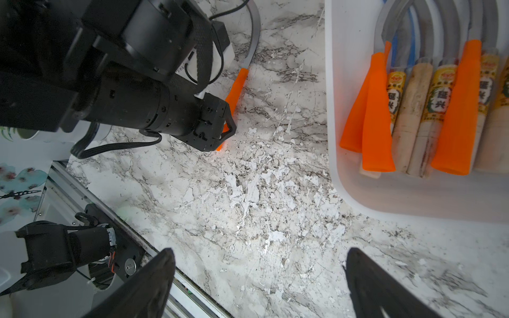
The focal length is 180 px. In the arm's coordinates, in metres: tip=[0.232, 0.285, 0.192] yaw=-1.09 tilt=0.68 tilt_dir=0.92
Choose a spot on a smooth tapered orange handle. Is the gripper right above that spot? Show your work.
Smooth tapered orange handle: at (451, 161)
Where the gripper would land: (296, 211)
Error right in the picture ≈ 0.163 m
Error up in the picture ≈ 0.060 m
Picture right, in the arm's axes = (cos(yaw), sin(yaw)) = (cos(-1.09), sin(-1.09)) = (0.462, -0.887)
Picture up, in the arm's axes = (-sin(yaw), cos(yaw)) = (0.887, 0.462)
Move = error right × picture right + error up × picture up = 0.163 × (0.462, -0.887) + 0.060 × (0.887, 0.462) = (0.129, -0.117) m
Goal = tip + move = (0.232, 0.285) + (0.129, -0.117) = (0.361, 0.168) m
Length of the move = √(0.129² + (-0.117)²) = 0.174 m
Lined up (within 0.02 m)? 0.174 ≥ 0.02, so no
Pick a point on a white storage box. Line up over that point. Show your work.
White storage box: at (400, 197)
Where the gripper would land: (296, 211)
Error right in the picture ≈ 0.130 m
Error up in the picture ≈ 0.024 m
Picture right, in the arm's axes = (cos(yaw), sin(yaw)) = (cos(-1.09), sin(-1.09)) = (0.462, -0.887)
Picture up, in the arm's axes = (-sin(yaw), cos(yaw)) = (0.887, 0.462)
Move = error right × picture right + error up × picture up = 0.130 × (0.462, -0.887) + 0.024 × (0.887, 0.462) = (0.081, -0.104) m
Goal = tip + move = (0.232, 0.285) + (0.081, -0.104) = (0.313, 0.181) m
Length of the move = √(0.081² + (-0.104)²) = 0.132 m
Lined up already (within 0.02 m)? 0.132 ≥ 0.02, so no
